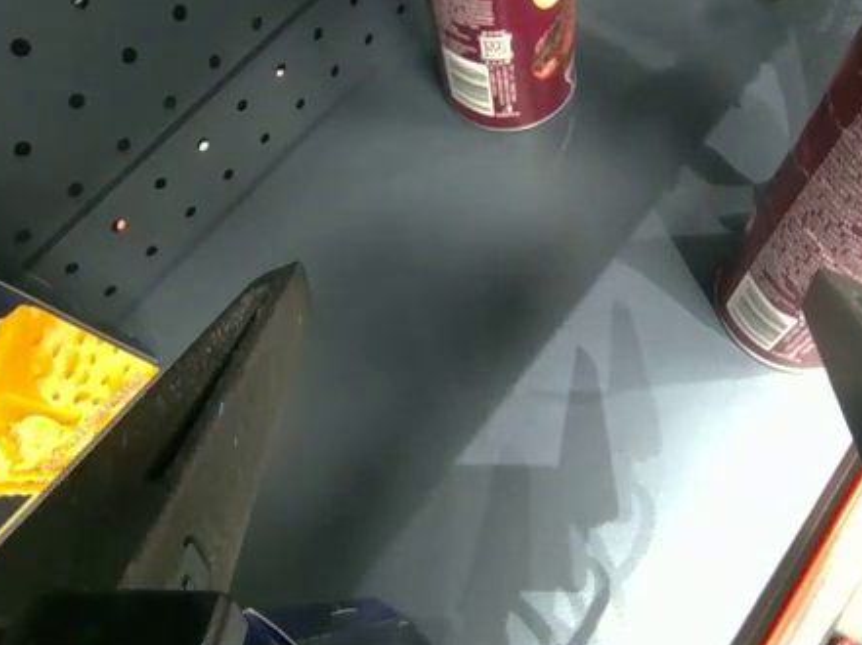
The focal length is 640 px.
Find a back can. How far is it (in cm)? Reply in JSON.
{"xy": [505, 36], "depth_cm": 25.8}
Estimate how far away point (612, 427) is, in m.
0.252
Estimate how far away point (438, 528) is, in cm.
24.1
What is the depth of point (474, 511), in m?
0.242
